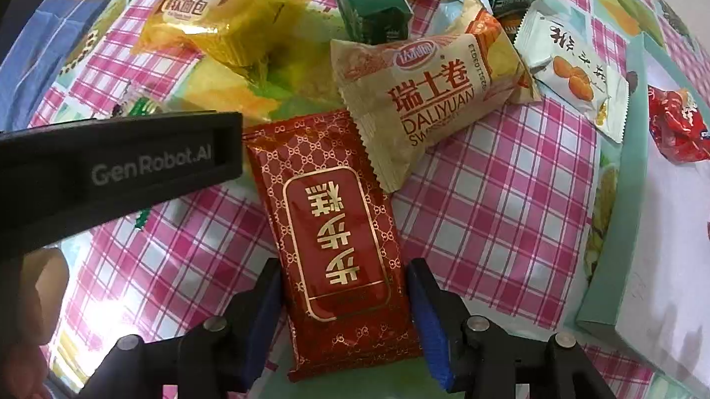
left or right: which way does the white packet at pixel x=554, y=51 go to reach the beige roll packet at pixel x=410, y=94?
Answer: left
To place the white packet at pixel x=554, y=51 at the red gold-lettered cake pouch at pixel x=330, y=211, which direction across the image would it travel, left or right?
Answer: left
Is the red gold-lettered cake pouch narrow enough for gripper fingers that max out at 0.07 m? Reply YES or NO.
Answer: YES
